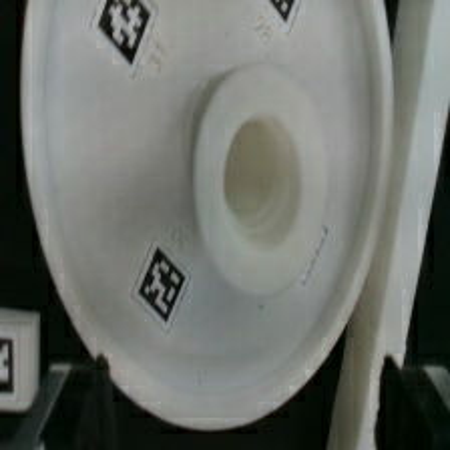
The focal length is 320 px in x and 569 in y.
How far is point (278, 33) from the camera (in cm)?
19.0
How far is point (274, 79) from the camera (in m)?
0.096
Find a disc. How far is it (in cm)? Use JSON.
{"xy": [207, 179], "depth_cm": 9.6}
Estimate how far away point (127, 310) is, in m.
0.195
